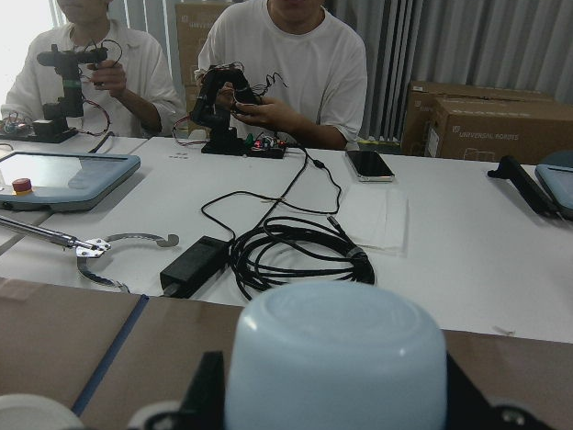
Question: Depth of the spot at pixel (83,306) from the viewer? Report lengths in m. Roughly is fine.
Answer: 0.4

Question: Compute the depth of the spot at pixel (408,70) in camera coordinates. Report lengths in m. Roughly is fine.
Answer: 3.0

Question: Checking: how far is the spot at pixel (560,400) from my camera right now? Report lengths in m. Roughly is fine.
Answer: 0.4

